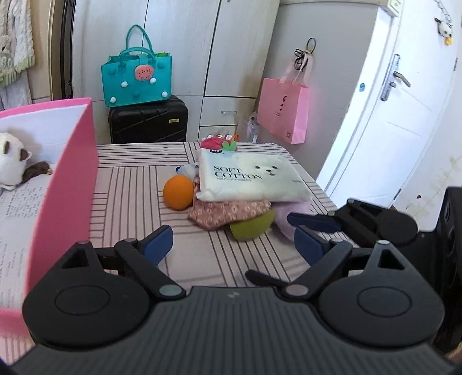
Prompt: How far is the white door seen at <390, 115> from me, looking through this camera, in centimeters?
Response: 76.0 centimeters

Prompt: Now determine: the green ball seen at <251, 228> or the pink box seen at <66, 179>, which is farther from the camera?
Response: the green ball

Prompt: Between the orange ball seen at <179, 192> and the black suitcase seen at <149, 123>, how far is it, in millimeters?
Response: 699 millimeters

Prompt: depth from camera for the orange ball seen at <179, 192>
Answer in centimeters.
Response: 25.0 centimeters

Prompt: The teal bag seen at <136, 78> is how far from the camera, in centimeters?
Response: 72.4 centimeters

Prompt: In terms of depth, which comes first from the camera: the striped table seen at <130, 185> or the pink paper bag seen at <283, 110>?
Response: the striped table

